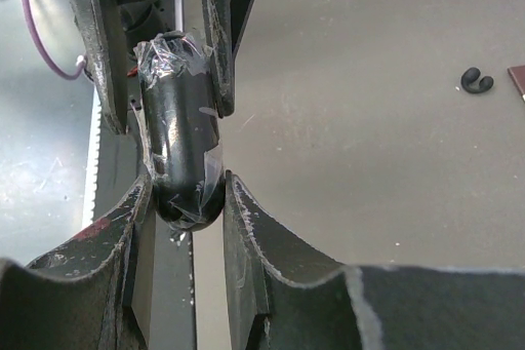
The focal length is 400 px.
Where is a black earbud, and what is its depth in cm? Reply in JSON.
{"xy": [471, 76], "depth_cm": 38.5}
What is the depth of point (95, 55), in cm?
13.5
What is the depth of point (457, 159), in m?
0.37
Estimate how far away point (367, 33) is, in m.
0.46
